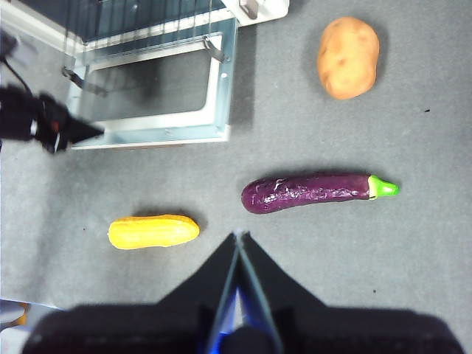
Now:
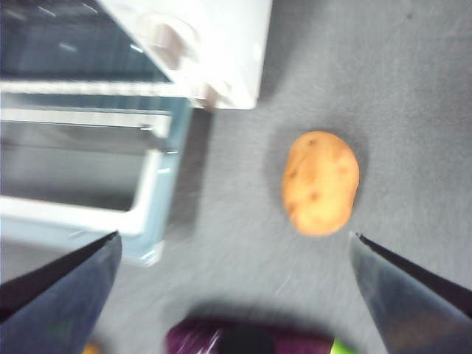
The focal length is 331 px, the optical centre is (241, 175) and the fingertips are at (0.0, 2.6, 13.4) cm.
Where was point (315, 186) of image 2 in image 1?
[341, 54]
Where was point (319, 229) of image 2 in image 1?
[349, 89]
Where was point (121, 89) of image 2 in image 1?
[182, 23]
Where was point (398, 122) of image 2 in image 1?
[411, 2]
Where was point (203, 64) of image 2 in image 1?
out of view
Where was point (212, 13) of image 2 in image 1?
out of view
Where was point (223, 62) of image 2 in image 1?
out of view
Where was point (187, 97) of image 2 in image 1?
[235, 17]
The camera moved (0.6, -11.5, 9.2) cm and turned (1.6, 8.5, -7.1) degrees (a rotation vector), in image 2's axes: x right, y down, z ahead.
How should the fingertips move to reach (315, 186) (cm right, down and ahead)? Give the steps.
In image 1: (341, 54)
Lens distortion: small
With the camera's turn undone = (341, 54) rotated by (-1.6, -8.5, 7.1) degrees = (302, 78)
Parallax in y = 78 − 186 = -108 px
Pixels from centre = 78 − 175 = -97 px
Depth = (focal length × move down − pixels from centre × move ahead) ÷ parallax = (331 × (-11.5) − (-97) × 9.2) ÷ (-108) = (-3806.5 − (-892.4)) ÷ (-108) = -2914.1 ÷ (-108) = 27.0 cm
Right of the camera = (x − centre x) × depth ÷ focal length = (315 − 241) × 27.0 ÷ 331 = 6.0 cm
Down from the camera = (y − centre y) × depth ÷ focal length = (186 − 175) × 27.0 ÷ 331 = 0.9 cm
From the fingertips = (right, down, depth) − fingertips = (6.0, 0.9, 27.0) − (0.0, 2.6, 13.4) = (6.0, -1.7, 13.6) cm
Would closing now pinch that exact spot? no
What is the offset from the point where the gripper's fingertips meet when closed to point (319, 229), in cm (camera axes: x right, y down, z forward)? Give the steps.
In image 1: (349, 89)
Lens distortion: small
With the camera's turn undone = (349, 89) rotated by (-1.6, -8.5, 7.1) degrees = (305, 112)
Parallax in y = 112 − 229 = -117 px
Pixels from centre = 112 − 175 = -63 px
Depth = (focal length × move down − pixels from centre × move ahead) ÷ parallax = (331 × (-11.5) − (-63) × 9.2) ÷ (-117) = (-3806.5 − (-579.6)) ÷ (-117) = -3226.9 ÷ (-117) = 27.6 cm
Right of the camera = (x − centre x) × depth ÷ focal length = (319 − 241) × 27.6 ÷ 331 = 6.5 cm
Down from the camera = (y − centre y) × depth ÷ focal length = (229 − 175) × 27.6 ÷ 331 = 4.5 cm
From the fingertips = (right, down, depth) − fingertips = (6.5, 4.5, 27.6) − (0.0, 2.6, 13.4) = (6.5, 1.9, 14.2) cm
Would closing now pinch that exact spot? no
